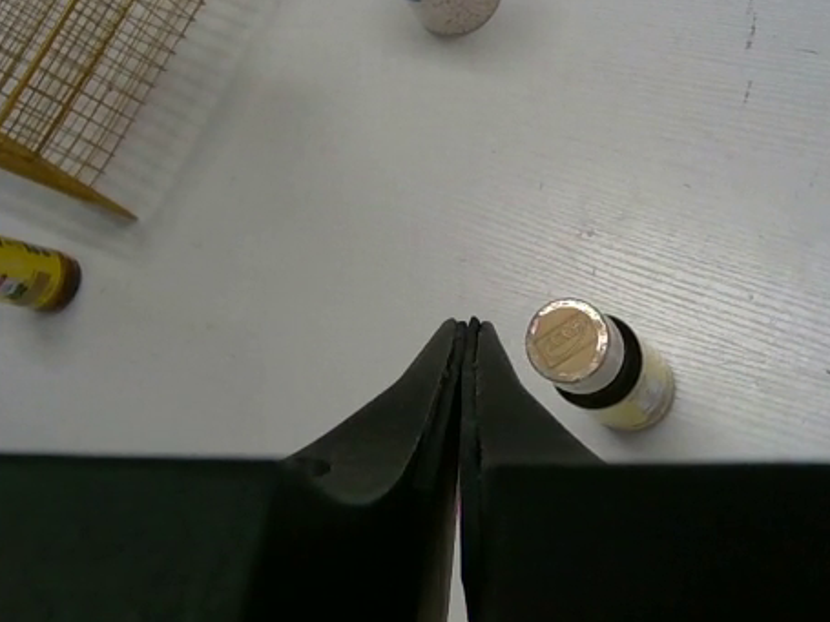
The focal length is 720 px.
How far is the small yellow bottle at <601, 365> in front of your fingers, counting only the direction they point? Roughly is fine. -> 3 cm
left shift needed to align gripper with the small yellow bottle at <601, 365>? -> No
